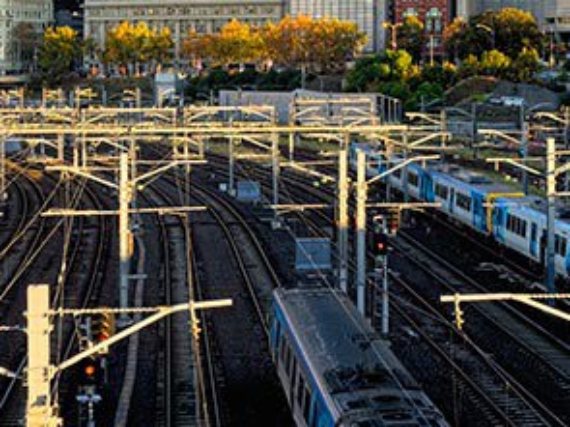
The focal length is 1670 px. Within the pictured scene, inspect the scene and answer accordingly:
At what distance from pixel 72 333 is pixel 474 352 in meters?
9.70

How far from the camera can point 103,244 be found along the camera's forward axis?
66.3m

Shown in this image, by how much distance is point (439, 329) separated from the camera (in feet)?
140

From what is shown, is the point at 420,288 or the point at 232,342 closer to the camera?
the point at 232,342

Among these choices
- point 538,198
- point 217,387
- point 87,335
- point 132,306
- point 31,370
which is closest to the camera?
point 31,370

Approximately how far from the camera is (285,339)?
1277 inches

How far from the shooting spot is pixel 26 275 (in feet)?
186

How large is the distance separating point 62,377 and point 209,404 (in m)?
4.68

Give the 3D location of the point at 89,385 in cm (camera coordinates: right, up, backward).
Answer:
(-273, -242, -2392)

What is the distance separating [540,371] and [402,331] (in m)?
6.29

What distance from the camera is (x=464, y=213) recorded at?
64070 millimetres

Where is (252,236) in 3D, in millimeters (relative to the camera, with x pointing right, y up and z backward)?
(-1283, -916, -66461)

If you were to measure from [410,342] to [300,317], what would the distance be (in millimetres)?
8942

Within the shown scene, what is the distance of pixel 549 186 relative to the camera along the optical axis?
147 feet

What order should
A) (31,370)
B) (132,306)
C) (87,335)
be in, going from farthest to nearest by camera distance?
(132,306), (87,335), (31,370)

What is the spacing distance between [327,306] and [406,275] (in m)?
20.0

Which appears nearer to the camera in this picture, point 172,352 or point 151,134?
point 172,352

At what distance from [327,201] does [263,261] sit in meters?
22.1

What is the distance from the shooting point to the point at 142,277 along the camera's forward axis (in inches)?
1981

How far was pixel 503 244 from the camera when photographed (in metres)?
57.0

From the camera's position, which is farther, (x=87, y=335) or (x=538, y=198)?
(x=538, y=198)

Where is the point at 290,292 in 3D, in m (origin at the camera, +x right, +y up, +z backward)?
(0.13, -1.68, -35.61)

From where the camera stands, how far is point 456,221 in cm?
6641
